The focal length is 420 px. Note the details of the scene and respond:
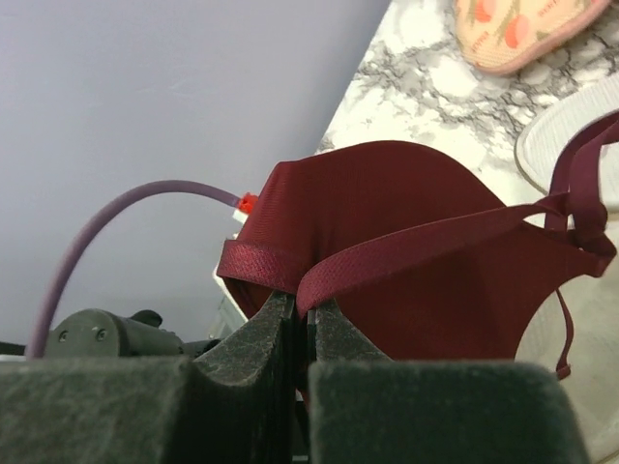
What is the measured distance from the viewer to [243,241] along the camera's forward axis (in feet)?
0.437

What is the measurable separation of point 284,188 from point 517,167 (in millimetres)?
296

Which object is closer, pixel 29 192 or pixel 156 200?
pixel 29 192

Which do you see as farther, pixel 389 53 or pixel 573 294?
pixel 389 53

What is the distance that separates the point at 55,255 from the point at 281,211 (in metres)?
0.539

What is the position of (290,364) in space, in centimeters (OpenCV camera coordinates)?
(-0.4, 3.0, 9.5)

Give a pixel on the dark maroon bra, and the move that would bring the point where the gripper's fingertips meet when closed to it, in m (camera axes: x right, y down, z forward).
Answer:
(395, 214), offset (0.035, -0.026, 0.013)

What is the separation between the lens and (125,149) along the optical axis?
21.91 inches

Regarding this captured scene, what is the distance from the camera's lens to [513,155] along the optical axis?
37.5cm

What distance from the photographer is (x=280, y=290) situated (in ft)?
0.412

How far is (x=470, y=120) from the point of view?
424mm

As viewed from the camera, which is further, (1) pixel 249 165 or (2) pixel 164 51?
(1) pixel 249 165

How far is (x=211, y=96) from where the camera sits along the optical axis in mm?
581

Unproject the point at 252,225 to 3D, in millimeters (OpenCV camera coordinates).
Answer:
(-18, -2, 137)

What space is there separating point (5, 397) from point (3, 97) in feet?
1.889

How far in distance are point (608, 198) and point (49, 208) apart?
0.595 m

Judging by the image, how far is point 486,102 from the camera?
41.5cm

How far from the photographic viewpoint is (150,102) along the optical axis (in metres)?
0.550
